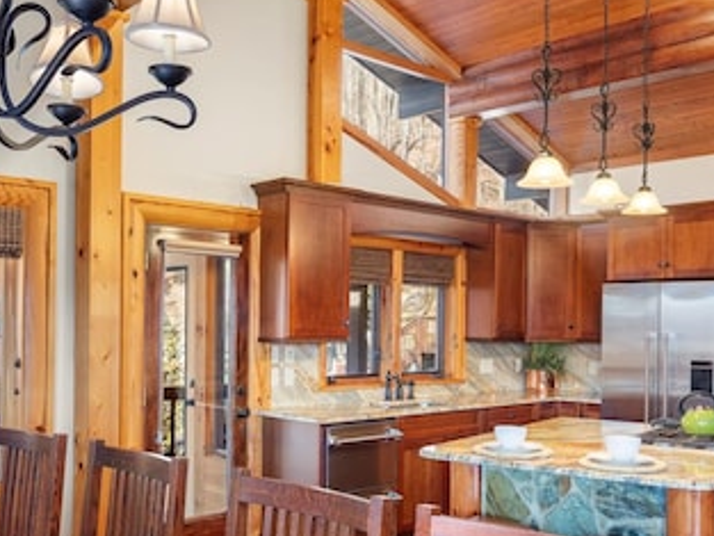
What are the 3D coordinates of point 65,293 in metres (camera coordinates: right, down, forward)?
(-1.45, 0.13, 4.12)

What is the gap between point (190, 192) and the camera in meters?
4.62

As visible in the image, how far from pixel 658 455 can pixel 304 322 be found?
2221 mm

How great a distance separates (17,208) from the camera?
398cm

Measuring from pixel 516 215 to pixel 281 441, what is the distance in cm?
270

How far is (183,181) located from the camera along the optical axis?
4.60 metres

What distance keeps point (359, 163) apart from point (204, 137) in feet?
4.03

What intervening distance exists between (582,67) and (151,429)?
3817 mm

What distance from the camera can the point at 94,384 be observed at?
160 inches

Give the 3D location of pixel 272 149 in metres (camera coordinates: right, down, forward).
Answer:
(-0.51, -0.72, 5.03)

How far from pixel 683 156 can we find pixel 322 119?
300 centimetres

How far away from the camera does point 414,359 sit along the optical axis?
6007 mm

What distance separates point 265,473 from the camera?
481cm

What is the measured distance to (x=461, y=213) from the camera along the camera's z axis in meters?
5.96

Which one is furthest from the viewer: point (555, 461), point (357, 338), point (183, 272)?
point (357, 338)

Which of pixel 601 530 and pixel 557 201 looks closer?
pixel 601 530

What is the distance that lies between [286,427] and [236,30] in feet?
7.72

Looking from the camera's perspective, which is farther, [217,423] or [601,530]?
[217,423]

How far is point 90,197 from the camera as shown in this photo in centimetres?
410

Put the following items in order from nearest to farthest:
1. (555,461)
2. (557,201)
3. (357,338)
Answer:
1. (555,461)
2. (357,338)
3. (557,201)

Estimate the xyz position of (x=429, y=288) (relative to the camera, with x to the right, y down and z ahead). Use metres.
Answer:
(0.56, 0.16, 6.13)

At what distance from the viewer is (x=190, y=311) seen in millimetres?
4648

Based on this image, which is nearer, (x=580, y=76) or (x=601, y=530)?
(x=601, y=530)
